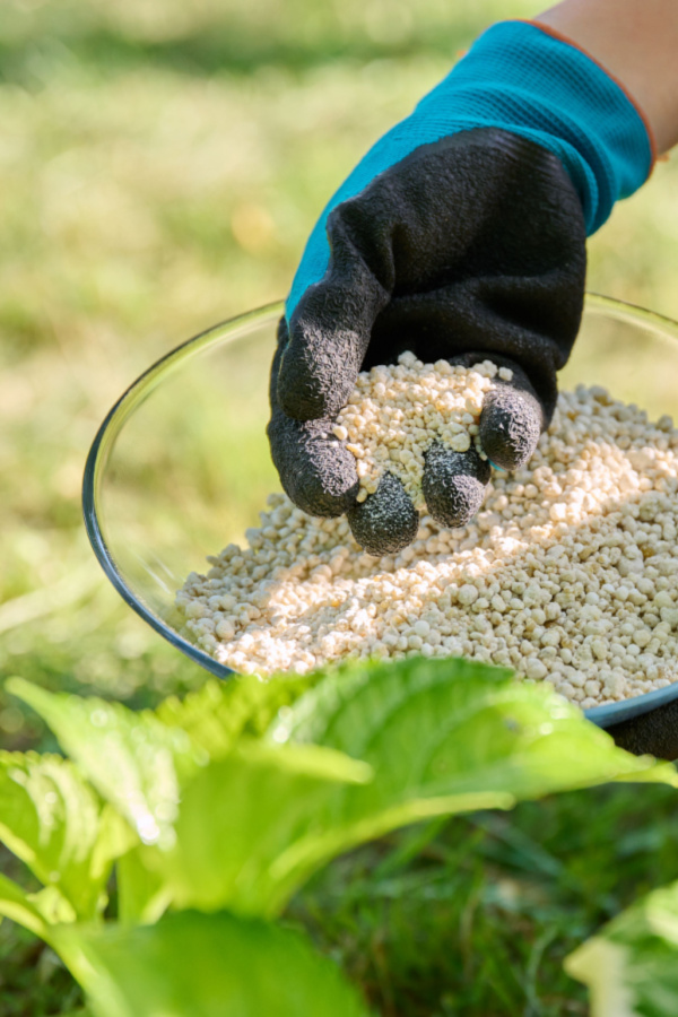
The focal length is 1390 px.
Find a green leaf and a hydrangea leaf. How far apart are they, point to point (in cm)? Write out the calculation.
Green leaf: pixel (252, 823), depth ≈ 42.6 cm
Hydrangea leaf: pixel (120, 755), depth ≈ 44.8 cm
Offset in the image plane ≈ 4.7 cm
Depth offset = 44.8 - 42.6 = 2.2 cm
Distance = √(offset in the image plane² + depth offset²) = √(4.7² + 2.2²) = 5.2 cm
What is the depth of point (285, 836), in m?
0.431
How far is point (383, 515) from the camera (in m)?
0.669
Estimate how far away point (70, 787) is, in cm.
47.2
